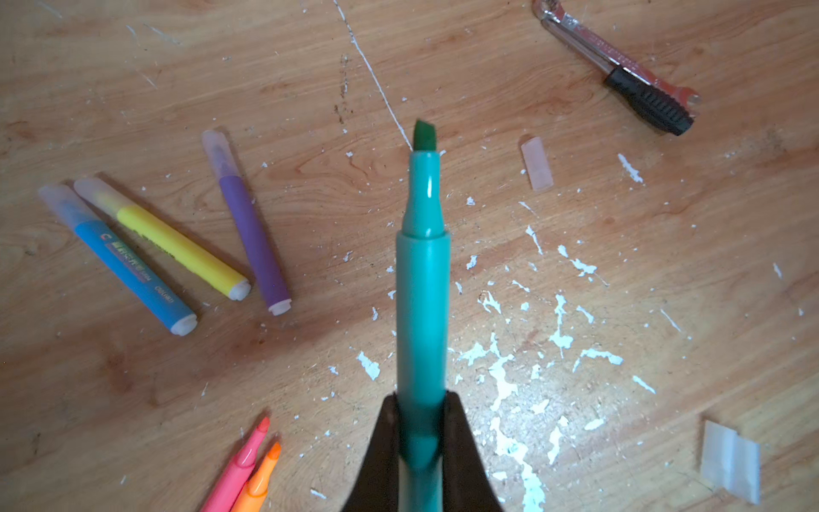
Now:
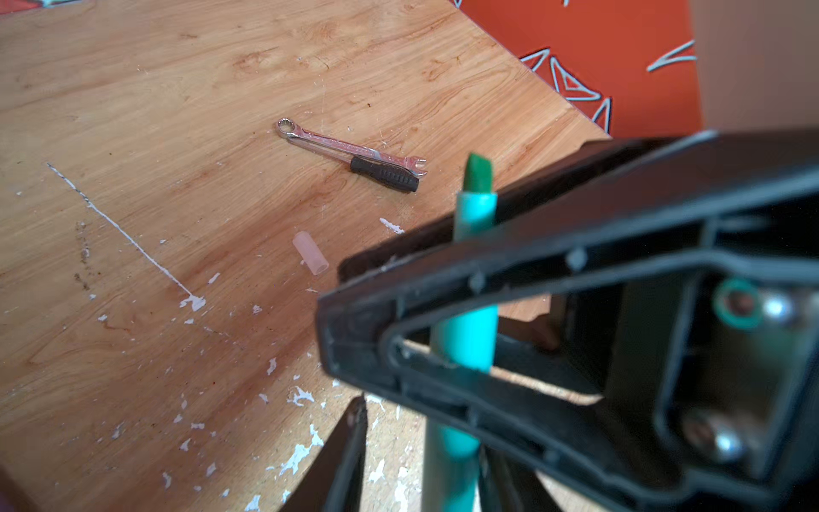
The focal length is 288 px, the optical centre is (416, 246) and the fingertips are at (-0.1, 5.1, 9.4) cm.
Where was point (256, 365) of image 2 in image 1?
[458, 254]
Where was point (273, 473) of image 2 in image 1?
[452, 355]
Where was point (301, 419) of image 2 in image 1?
[485, 323]
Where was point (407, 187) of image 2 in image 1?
[671, 127]
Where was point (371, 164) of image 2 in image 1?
[638, 81]
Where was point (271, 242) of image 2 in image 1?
[497, 138]
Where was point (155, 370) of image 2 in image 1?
[380, 219]
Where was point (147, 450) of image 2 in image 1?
[365, 282]
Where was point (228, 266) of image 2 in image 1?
[454, 147]
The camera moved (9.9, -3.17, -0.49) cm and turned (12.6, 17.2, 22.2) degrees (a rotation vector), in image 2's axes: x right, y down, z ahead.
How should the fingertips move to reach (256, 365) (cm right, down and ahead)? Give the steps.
Match in image 1: (458, 254)
Lens distortion: small
Without the rotation = (458, 254) rotated by (-12.6, -17.2, -22.2) degrees = (385, 317)
Shift in x = 385 - 256 = 129 px
Pixels from centre = 385 - 416 = -31 px
Depth = (focal length × move right - pixels from centre × move ahead) / shift = (288 × 9.9 - (-31) × (-0.49)) / 129 = (2851.2 - 15.19) / 129 = 2836.01 / 129 = 22.0 cm
Right of the camera ≈ -12.3 cm
Down from the camera ≈ 8.5 cm
Offset = (right, down, depth) - fingertips = (-12.3, 8.5, 22.0) - (-0.1, 5.1, 9.4) = (-12.2, 3.4, 12.6) cm
Is that point where the fingertips would close? no
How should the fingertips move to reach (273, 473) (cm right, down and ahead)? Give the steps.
Match in image 1: (452, 355)
Lens distortion: small
Without the rotation = (452, 355) rotated by (-12.6, -17.2, -22.2) degrees = (422, 424)
Shift in x = 422 - 273 = 149 px
Pixels from centre = 422 - 416 = 6 px
Depth = (focal length × move right - pixels from centre × move ahead) / shift = (288 × 9.9 - 6 × (-0.49)) / 149 = (2851.2 - (-2.94)) / 149 = 2854.14 / 149 = 19.2 cm
Right of the camera ≈ -9.5 cm
Down from the camera ≈ 14.3 cm
Offset = (right, down, depth) - fingertips = (-9.5, 14.3, 19.2) - (-0.1, 5.1, 9.4) = (-9.4, 9.2, 9.8) cm
Is that point where the fingertips would close? no
